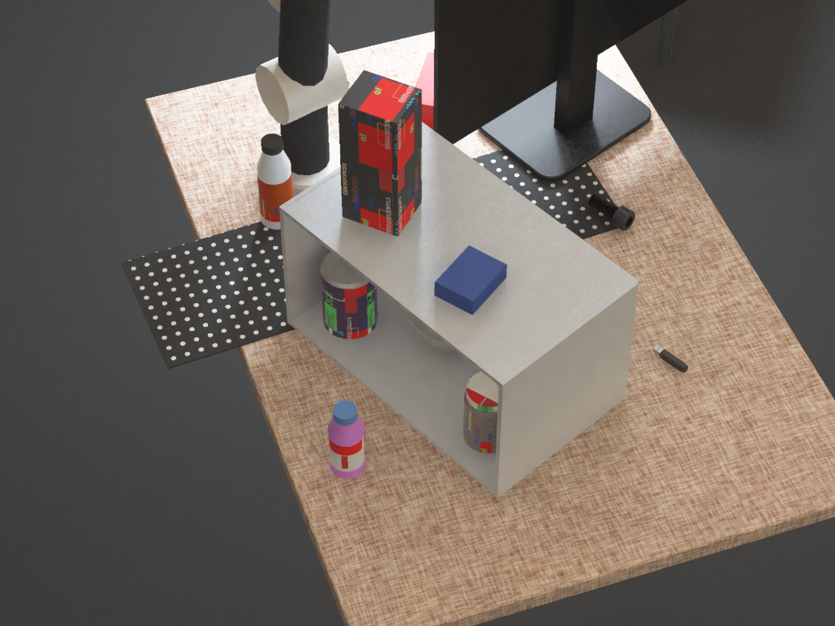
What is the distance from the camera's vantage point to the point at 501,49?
2.858 m

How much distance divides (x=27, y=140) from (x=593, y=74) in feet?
4.674

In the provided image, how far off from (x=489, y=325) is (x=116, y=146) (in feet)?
5.431

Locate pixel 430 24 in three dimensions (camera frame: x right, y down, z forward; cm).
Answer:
(2.6, -58.3, 424.2)

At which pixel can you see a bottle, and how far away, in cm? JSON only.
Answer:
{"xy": [346, 441], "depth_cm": 260.4}

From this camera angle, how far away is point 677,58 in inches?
164.42

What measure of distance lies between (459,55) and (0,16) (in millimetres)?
1735

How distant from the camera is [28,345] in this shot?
368.4cm

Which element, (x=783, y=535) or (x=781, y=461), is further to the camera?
(x=783, y=535)

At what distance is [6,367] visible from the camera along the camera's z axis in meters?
3.651

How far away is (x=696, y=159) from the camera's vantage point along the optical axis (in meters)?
3.989

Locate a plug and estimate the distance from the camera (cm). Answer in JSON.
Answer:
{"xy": [671, 359], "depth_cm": 277.8}

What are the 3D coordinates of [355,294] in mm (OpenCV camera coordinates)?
(-81, -24, 2732)

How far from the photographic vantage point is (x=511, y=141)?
3.048 meters

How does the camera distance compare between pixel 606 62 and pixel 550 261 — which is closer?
pixel 550 261

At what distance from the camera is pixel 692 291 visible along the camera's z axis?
287.2 centimetres

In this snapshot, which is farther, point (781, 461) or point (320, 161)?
point (320, 161)

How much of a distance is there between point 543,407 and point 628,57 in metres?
1.732

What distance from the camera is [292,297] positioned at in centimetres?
279.2
